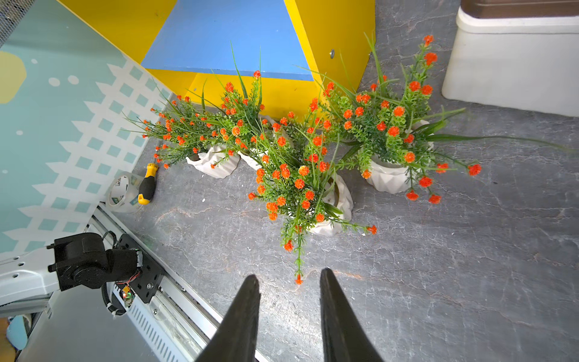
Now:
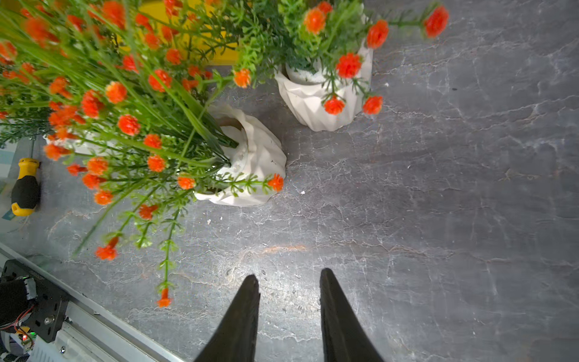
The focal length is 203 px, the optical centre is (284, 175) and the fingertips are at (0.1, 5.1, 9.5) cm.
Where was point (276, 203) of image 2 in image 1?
[341, 238]
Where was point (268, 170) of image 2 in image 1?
[346, 214]
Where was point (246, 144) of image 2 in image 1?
[335, 194]
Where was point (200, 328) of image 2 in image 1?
[268, 321]
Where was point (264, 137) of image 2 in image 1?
[346, 191]
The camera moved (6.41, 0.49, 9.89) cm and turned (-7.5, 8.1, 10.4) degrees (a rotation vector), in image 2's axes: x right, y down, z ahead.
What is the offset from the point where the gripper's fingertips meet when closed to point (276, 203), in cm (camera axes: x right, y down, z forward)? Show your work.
Same point in image 1: (341, 238)
Lens distortion: small
With the camera's turn undone = (341, 238) rotated by (7.5, -8.1, -10.4) degrees = (317, 200)
Parallax in x = 317 - 276 = 41 px
Pixels from centre = 317 - 284 = 33 px
Depth = (focal length × move right - pixels from centre × move ahead) / parallax = (203 × 6.41 - 33 × 9.89) / 41 = (1301.23 - 326.37) / 41 = 974.86 / 41 = 23.8 cm
Right of the camera ≈ -1.0 cm
Down from the camera ≈ 3.1 cm
Offset = (right, down, depth) - fingertips = (-1.0, 3.1, 23.8) - (0.1, 5.1, 9.5) = (-1.1, -2.0, 14.3) cm
Would closing now pinch that exact spot? no
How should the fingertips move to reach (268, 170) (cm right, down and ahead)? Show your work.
Same point in image 1: (346, 214)
Lens distortion: small
With the camera's turn undone = (346, 214) rotated by (7.5, -8.1, -10.4) degrees = (319, 178)
Parallax in x = 319 - 268 = 51 px
Pixels from centre = 319 - 284 = 35 px
Depth = (focal length × move right - pixels from centre × move ahead) / parallax = (203 × 6.41 - 35 × 9.89) / 51 = (1301.23 - 346.15) / 51 = 955.08 / 51 = 18.7 cm
Right of the camera = (x - centre x) × depth / focal length = (268 - 284) × 18.7 / 203 = -1.5 cm
Down from the camera = (y - centre y) × depth / focal length = (170 - 175) × 18.7 / 203 = -0.5 cm
Offset = (right, down, depth) - fingertips = (-1.5, -0.5, 18.7) - (0.1, 5.1, 9.5) = (-1.6, -5.6, 9.2) cm
Would closing now pinch that exact spot? no
